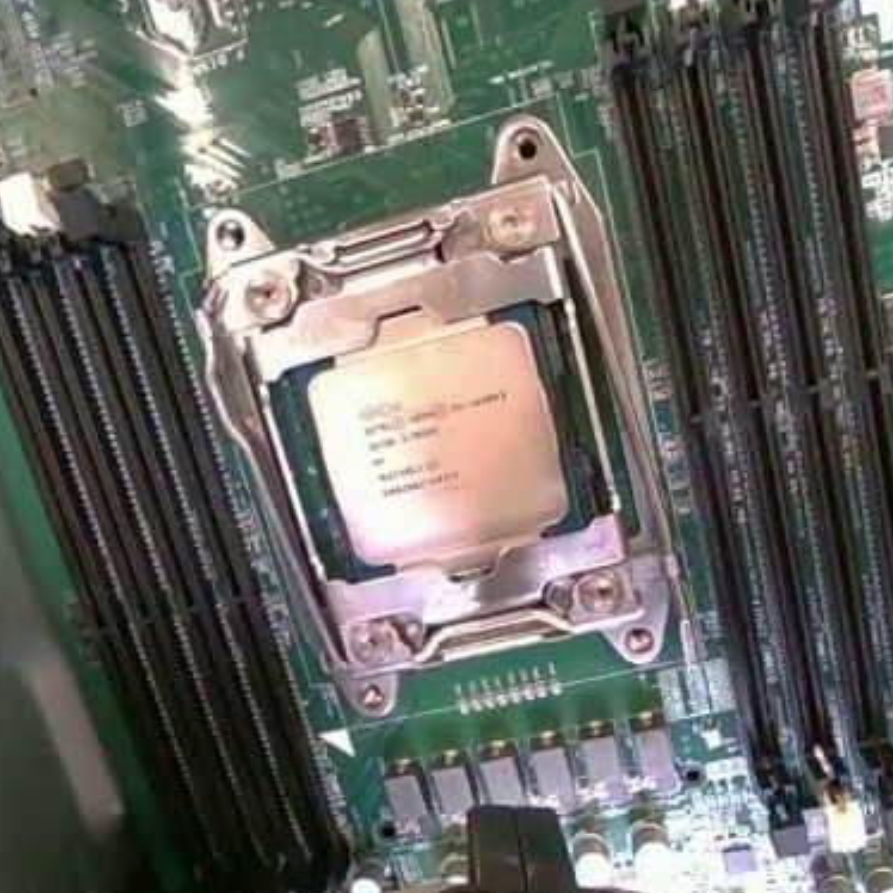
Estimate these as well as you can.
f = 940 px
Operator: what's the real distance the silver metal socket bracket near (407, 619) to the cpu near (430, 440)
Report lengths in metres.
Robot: 0.037 m
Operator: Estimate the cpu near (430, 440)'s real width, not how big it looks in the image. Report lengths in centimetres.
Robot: 4.3 cm
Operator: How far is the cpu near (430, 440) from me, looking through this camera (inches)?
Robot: 6.9 in
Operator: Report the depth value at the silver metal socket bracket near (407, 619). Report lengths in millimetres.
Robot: 189 mm
